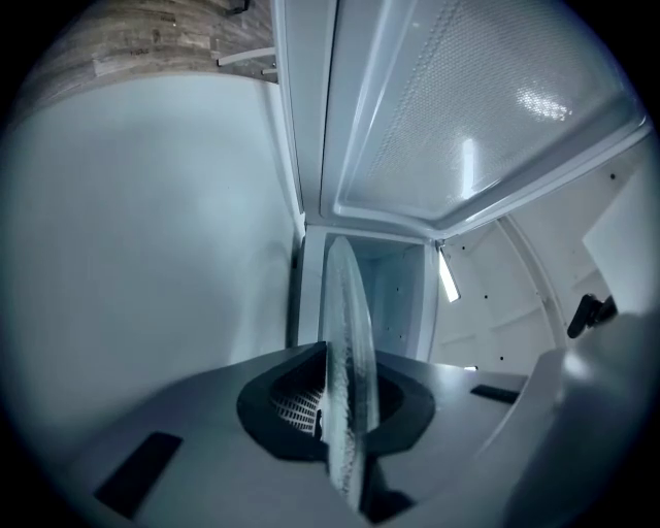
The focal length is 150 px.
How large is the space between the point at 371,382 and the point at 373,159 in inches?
5.92

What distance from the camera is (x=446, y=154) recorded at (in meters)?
0.088

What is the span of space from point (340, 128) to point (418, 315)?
11.02 inches

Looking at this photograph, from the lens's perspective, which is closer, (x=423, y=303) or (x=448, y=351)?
(x=423, y=303)

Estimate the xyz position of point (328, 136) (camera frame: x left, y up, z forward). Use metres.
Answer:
(0.002, 0.082, 0.083)

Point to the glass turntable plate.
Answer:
(345, 330)

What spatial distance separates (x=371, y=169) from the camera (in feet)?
0.397

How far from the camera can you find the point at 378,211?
0.617ft

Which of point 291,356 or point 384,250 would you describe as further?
point 384,250

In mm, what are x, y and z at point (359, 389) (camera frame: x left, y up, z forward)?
(-14, -63, 65)

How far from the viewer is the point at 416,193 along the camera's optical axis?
14.4 cm

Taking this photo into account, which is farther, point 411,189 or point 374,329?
point 374,329

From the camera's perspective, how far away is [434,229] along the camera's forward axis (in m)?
0.199

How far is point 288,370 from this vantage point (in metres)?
0.067

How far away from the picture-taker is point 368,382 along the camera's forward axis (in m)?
0.066

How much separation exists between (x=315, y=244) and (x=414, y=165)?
6.28 inches

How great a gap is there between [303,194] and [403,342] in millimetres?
329

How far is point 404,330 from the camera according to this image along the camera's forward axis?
0.971ft
